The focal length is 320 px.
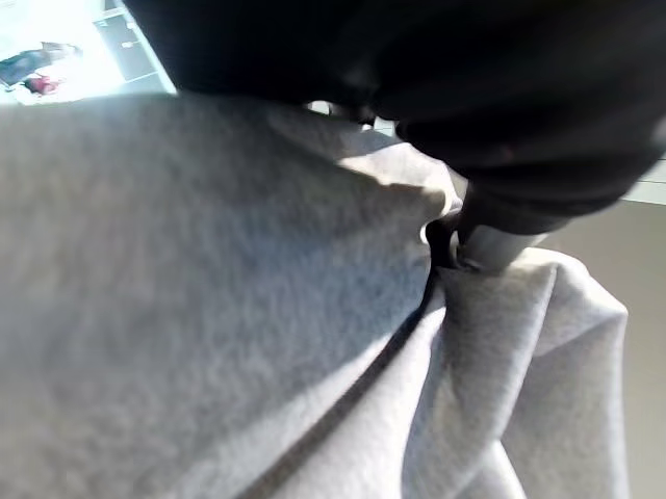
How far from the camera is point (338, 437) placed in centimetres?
6.3

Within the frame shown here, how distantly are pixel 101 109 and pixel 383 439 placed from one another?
0.08 meters

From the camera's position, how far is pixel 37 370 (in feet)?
0.15

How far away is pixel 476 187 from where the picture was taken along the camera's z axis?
0.252 feet

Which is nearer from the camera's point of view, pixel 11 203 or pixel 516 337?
pixel 11 203

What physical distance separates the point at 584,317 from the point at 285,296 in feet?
0.31

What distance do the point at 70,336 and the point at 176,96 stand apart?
4.3 cm

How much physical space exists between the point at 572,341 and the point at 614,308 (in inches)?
0.63

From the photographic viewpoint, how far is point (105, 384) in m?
0.05

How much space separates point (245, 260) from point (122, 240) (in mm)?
20

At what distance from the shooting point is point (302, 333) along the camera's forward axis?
66mm

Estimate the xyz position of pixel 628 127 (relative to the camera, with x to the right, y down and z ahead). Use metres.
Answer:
(0.041, -0.020, 0.046)

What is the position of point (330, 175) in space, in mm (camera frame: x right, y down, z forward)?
(-2, -20, 71)

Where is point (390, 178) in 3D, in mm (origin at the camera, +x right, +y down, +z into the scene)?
(13, -23, 83)

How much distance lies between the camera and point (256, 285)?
63mm

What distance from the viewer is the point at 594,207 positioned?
62 millimetres

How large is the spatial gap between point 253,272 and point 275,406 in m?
0.03

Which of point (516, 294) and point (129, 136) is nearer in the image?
point (129, 136)

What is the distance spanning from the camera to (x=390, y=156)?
8.4 cm

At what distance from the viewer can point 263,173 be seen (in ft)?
0.21

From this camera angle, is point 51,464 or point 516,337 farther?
point 516,337
